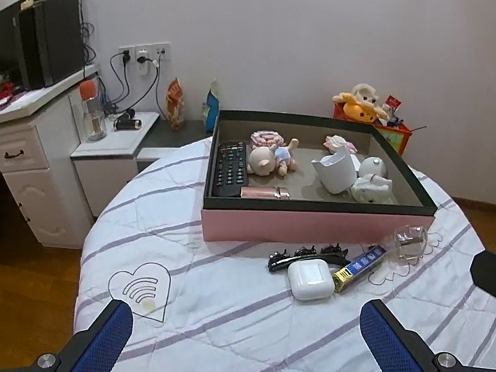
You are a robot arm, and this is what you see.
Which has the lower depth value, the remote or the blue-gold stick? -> the blue-gold stick
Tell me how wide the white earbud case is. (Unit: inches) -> 1.7 in
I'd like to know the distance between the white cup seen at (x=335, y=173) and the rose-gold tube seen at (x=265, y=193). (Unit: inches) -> 4.5 in
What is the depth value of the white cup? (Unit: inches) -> 13.4 in
